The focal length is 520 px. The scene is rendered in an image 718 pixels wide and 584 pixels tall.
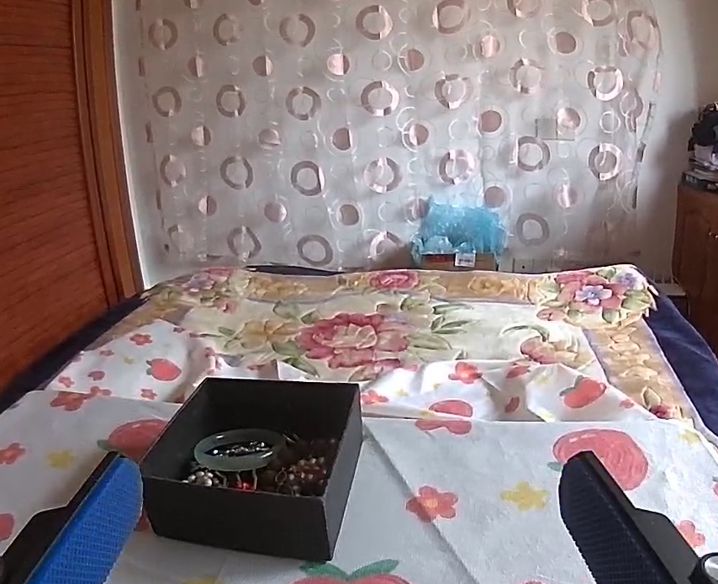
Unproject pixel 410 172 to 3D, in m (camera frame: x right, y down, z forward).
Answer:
(0.216, -0.501, 2.122)

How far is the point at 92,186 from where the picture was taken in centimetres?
128.6

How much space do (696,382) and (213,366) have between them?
1.005 metres

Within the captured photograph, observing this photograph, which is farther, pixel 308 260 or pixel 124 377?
pixel 308 260

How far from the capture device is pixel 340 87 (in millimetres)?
2021

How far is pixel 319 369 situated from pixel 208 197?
1.458m

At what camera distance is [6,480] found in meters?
0.351

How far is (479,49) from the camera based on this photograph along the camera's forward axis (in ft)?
6.201

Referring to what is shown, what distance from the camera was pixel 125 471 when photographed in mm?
100

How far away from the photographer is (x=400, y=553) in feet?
0.954

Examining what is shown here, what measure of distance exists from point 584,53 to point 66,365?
6.778 feet

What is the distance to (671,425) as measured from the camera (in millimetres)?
376

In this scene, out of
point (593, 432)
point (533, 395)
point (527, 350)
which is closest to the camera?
point (593, 432)

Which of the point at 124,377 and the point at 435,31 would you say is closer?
the point at 124,377

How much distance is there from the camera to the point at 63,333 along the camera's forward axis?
3.875ft

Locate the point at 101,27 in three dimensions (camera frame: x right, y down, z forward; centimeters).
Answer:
(-115.3, -120.9, 191.0)

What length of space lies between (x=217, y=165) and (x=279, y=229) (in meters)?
0.407
